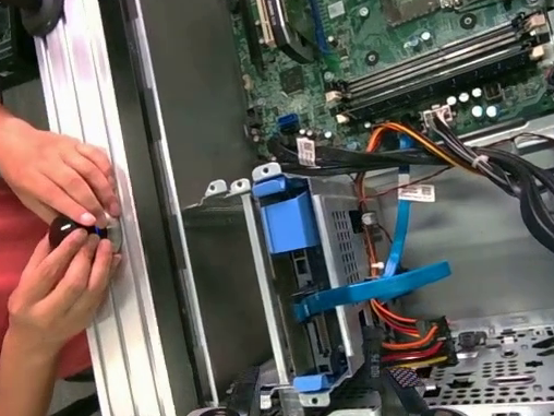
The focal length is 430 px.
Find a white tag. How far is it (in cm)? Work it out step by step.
Location: (414, 191)
Opposite edges: (398, 193), (434, 193)
Apparent size = 434 − 398 = 36 px
Real size ≈ 2.5 cm
Depth = focal length × real size ÷ apparent size = 430 × 2.5 ÷ 36 = 29.9 cm
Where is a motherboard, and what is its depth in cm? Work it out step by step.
Location: (354, 40)
Opposite edges: (239, 55), (547, 25)
Apparent size = √((547 − 239)² + (55 − 25)²) = 309 px
Real size ≈ 25.2 cm
Depth = focal length × real size ÷ apparent size = 430 × 25.2 ÷ 309 = 35.1 cm
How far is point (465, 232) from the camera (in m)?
0.343
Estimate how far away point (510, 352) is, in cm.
27.5
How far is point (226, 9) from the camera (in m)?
0.407
